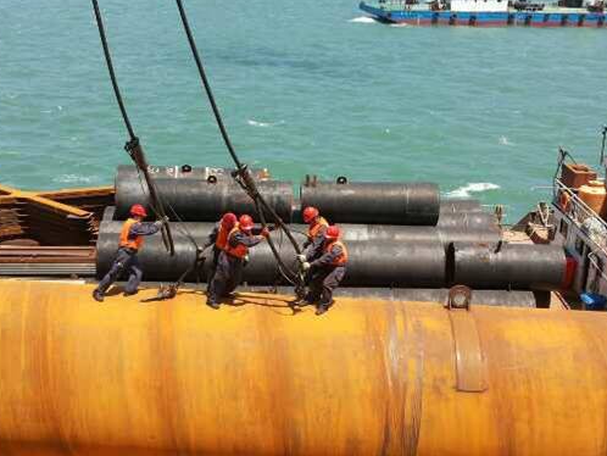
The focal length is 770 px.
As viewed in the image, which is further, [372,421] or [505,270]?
[505,270]

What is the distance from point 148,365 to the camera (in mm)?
7626

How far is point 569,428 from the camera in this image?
7.74m

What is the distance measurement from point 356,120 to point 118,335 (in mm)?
43642

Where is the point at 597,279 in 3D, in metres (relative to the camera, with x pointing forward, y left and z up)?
(15.85, -5.92, -1.05)

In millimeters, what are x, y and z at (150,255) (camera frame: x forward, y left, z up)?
(13236, 2645, -474)

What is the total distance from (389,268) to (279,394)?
21.6ft

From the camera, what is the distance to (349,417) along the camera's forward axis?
767 cm

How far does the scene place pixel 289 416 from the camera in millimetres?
7667

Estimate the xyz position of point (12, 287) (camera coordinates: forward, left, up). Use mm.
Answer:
(8180, 3132, -637)

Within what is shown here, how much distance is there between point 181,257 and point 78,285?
15.5ft

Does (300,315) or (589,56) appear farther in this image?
(589,56)

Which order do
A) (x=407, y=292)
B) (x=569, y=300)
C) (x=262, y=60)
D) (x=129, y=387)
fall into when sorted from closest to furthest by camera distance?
(x=129, y=387)
(x=407, y=292)
(x=569, y=300)
(x=262, y=60)

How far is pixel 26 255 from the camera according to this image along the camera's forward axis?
16.3 m

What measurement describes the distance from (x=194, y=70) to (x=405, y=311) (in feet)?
193

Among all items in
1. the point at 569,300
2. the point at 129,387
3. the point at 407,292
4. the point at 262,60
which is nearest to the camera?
the point at 129,387

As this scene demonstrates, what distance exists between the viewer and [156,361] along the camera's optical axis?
7.63 m

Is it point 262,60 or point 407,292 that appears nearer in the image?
point 407,292

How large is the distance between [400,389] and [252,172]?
12381mm

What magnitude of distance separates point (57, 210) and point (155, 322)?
11709mm

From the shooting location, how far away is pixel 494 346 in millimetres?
7937

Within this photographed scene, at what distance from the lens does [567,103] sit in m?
58.4

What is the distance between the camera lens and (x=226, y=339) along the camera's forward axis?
25.5 feet
